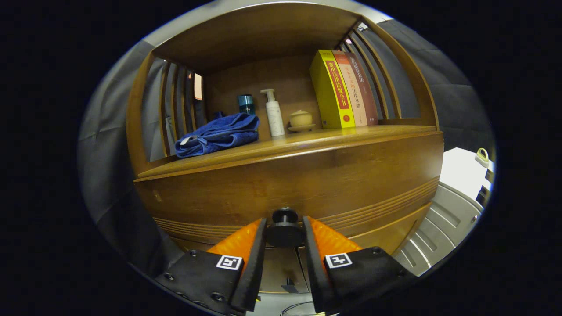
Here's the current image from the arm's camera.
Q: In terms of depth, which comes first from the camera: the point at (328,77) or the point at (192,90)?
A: The point at (328,77)
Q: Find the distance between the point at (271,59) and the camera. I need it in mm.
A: 430 millimetres
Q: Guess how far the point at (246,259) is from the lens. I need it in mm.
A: 73 millimetres
